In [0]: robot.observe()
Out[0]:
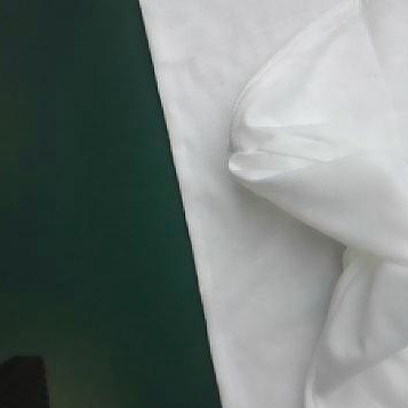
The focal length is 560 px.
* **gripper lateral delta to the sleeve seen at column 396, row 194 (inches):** 2.5 to the right
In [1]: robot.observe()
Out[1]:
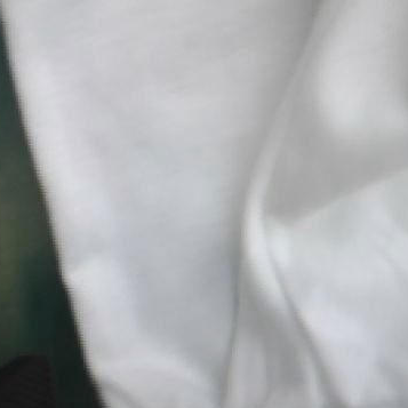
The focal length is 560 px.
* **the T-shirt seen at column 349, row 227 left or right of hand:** right
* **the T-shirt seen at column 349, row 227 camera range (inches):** 4.5
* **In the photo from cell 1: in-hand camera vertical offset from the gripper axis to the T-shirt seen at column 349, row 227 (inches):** 1.4 up
